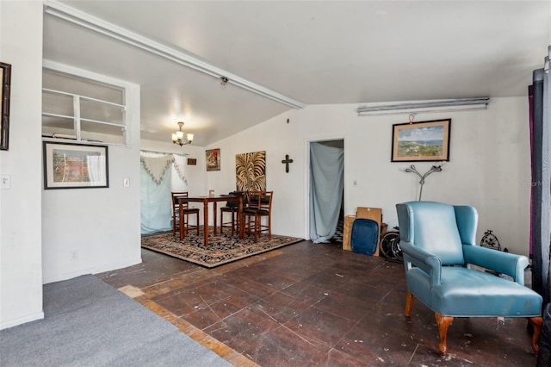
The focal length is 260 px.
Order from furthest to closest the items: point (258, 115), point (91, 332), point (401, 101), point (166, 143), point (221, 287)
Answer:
point (166, 143)
point (258, 115)
point (401, 101)
point (221, 287)
point (91, 332)

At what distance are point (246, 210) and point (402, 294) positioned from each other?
10.0 feet

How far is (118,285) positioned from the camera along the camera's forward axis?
2805mm

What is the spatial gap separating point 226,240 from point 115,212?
1961 millimetres

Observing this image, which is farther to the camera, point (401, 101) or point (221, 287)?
point (401, 101)

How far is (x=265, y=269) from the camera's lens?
10.9ft

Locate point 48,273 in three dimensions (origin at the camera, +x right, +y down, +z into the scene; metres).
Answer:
(-2.48, 0.98, 2.84)

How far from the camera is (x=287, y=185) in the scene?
523 centimetres

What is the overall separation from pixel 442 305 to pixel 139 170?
362cm

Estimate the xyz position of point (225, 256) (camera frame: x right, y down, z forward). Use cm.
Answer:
(-74, 106, 380)

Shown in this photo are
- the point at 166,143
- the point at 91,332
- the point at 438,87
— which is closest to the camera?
the point at 91,332

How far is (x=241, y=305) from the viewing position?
236cm

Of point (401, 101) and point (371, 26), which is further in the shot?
point (401, 101)

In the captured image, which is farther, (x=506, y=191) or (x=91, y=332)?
(x=506, y=191)

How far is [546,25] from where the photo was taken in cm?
188

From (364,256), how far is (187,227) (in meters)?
3.55

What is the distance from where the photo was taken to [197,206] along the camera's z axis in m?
6.77

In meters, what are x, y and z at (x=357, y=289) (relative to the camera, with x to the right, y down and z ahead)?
(0.87, 1.11, 2.75)

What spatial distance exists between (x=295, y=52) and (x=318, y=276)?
254 centimetres

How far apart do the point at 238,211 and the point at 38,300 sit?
3.22m

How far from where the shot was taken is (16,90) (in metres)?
1.97

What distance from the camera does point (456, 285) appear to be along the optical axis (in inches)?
68.7

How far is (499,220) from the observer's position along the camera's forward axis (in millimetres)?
3447
